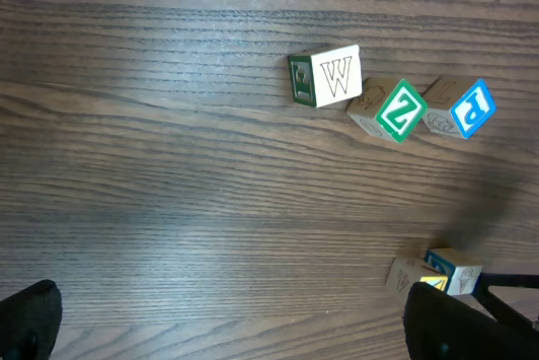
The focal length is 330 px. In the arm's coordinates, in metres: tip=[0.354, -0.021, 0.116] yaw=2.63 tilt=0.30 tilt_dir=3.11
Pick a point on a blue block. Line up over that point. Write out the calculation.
Blue block: pixel (470, 105)
Going straight down, the gripper lands at: (174, 176)
Gap right in the picture ≈ 0.195 m
Gap up in the picture ≈ 0.044 m
Picture right, in the arm's axes = (cos(yaw), sin(yaw)) = (cos(2.63), sin(2.63)) = (-0.872, 0.490)
Picture up, in the arm's axes = (-sin(yaw), cos(yaw)) = (-0.490, -0.872)
Move = gap right × picture right + gap up × picture up = 0.195 × (-0.872, 0.490) + 0.044 × (-0.490, -0.872) = (-0.192, 0.057) m
Target = tip + move = (0.354, -0.021) + (-0.192, 0.057) = (0.162, 0.036) m
Length of the move = √((-0.192)² + 0.057²) = 0.200 m
Already lined up (within 0.02 m)? 0.200 ≥ 0.02, so no
